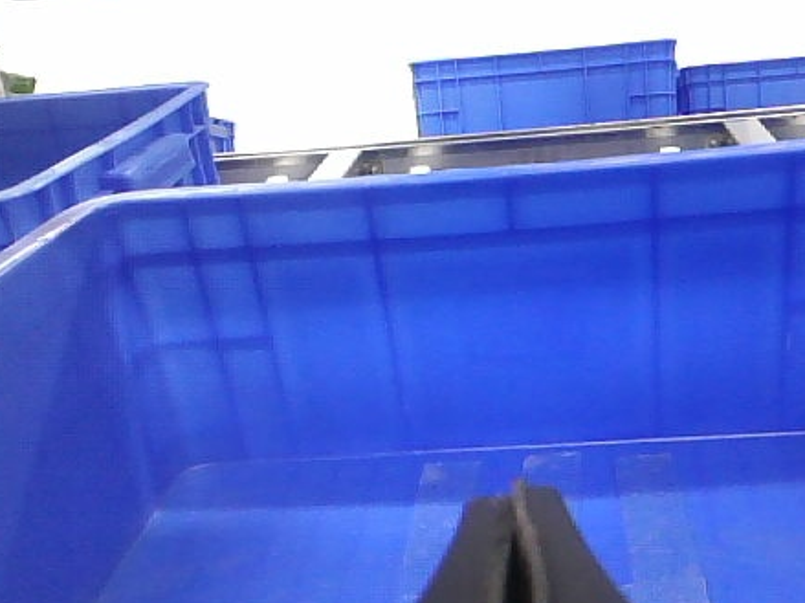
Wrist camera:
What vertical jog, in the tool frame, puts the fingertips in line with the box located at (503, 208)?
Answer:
3.5 centimeters down
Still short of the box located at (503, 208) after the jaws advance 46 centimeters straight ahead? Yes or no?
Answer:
no
